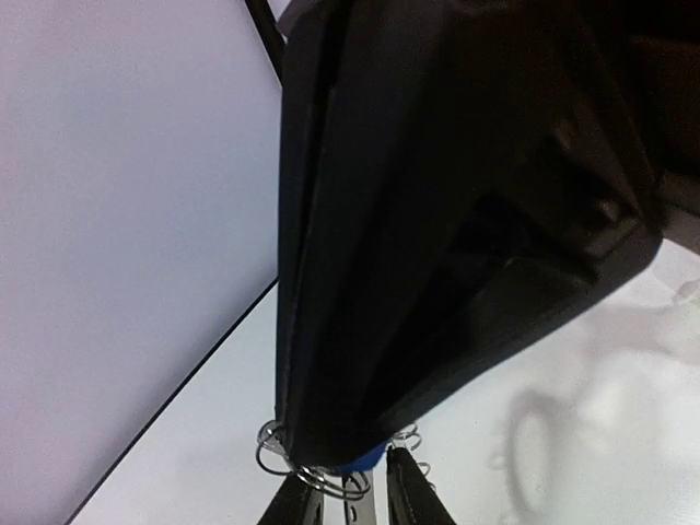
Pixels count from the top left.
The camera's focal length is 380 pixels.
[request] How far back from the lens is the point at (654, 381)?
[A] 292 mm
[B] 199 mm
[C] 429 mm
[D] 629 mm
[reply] [A]
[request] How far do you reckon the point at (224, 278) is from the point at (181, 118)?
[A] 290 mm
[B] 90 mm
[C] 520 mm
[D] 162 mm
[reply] [A]
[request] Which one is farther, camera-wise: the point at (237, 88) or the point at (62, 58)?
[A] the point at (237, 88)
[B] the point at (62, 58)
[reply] [A]
